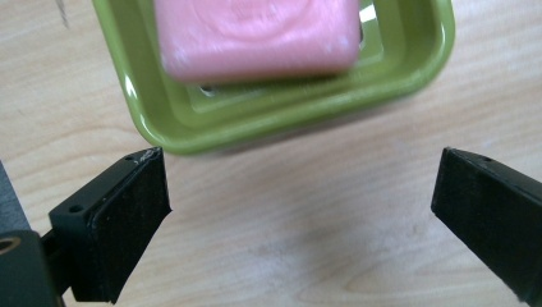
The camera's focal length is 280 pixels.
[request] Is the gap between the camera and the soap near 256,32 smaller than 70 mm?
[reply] No
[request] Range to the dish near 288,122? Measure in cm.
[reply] 10.8 cm
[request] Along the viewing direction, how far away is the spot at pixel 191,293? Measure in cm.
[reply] 16.7 cm
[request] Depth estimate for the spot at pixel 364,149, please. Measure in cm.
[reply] 14.3 cm
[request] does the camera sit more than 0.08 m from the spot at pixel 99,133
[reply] Yes
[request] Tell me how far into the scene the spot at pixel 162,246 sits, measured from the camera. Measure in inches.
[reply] 6.4 in
